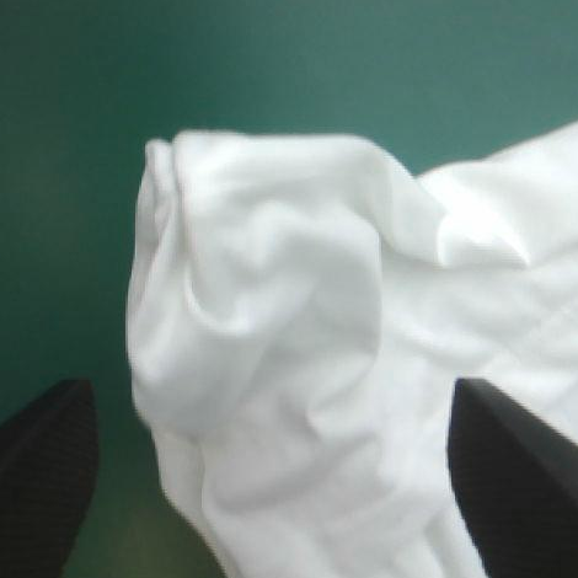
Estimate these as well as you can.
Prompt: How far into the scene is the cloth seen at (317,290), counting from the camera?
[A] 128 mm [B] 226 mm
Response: B

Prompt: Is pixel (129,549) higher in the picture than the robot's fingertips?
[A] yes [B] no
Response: B

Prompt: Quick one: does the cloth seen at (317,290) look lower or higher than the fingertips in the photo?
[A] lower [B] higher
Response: B

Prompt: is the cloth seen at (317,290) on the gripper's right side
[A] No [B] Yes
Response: B

